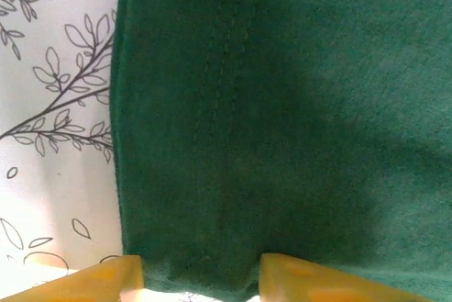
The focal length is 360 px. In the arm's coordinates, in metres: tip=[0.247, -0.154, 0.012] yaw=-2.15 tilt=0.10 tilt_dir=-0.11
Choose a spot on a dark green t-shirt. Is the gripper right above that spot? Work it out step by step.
Dark green t-shirt: at (298, 106)
Where the gripper would land: (201, 269)
Error right in the image: about 0.021 m
Error up in the image: about 0.045 m
Image right, in the arm's axes = (cos(yaw), sin(yaw)) = (cos(-2.15), sin(-2.15)) = (-0.547, -0.837)
Image up, in the arm's axes = (-sin(yaw), cos(yaw)) = (0.837, -0.547)
Move = error right * image right + error up * image up = 0.021 * (-0.547, -0.837) + 0.045 * (0.837, -0.547) = (0.026, -0.042) m
Target = tip + move = (0.247, -0.154) + (0.026, -0.042) = (0.273, -0.196) m
Distance to move = sqrt(0.026^2 + (-0.042)^2) = 0.049 m
Lined up (within 0.02 m)? 0.049 >= 0.02, so no
